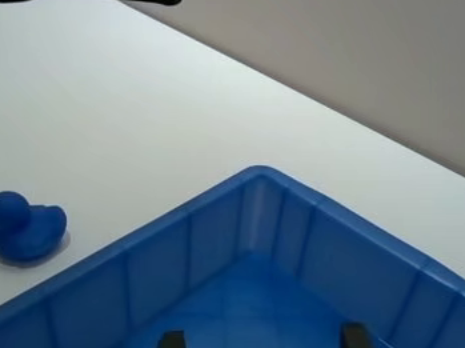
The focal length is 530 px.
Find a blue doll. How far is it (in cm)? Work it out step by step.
Location: (24, 228)
Endpoints: (9, 264), (29, 202)
Size in pixels = sqrt((29 - 9)^2 + (264 - 202)^2) = 65 px
Actual size: about 4.3 cm
Distance from the camera = focal length * actual size / size in pixels = 530 * 4.3 / 65 = 35.1 cm
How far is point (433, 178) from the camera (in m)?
0.48
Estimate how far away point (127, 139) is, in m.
0.48
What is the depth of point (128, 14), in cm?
68.4
